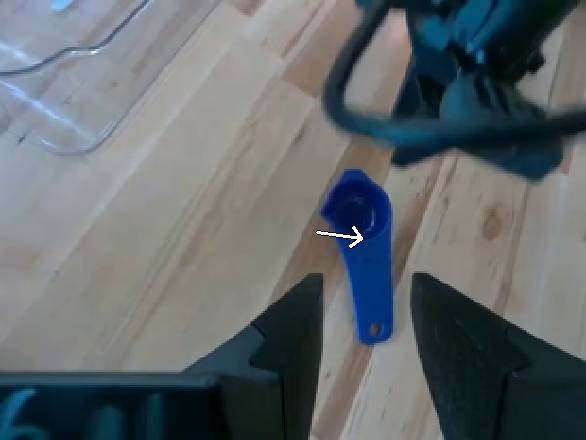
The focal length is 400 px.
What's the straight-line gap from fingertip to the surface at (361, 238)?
198 millimetres

